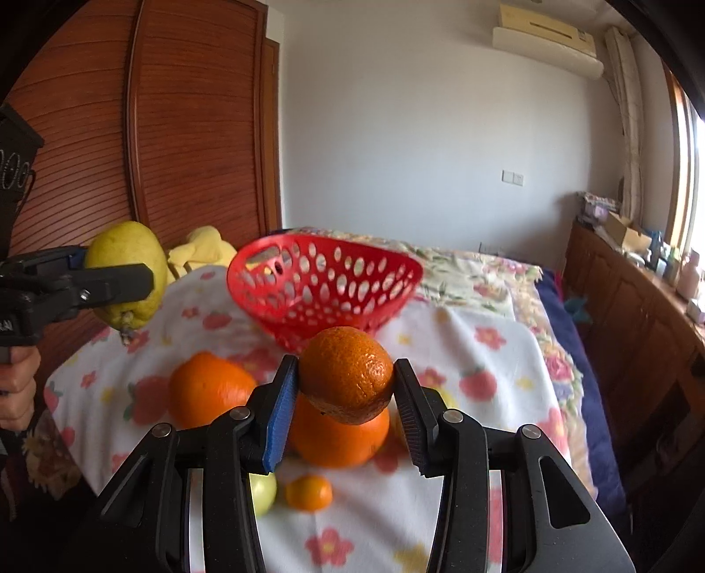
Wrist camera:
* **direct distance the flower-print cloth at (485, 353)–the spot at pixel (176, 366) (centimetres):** 41.2
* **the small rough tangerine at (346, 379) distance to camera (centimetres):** 10.0
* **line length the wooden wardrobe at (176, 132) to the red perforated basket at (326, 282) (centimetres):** 89.7
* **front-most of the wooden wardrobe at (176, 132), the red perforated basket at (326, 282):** red perforated basket
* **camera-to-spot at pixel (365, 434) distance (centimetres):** 17.2
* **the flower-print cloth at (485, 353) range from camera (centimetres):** 32.8
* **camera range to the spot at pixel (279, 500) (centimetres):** 16.9
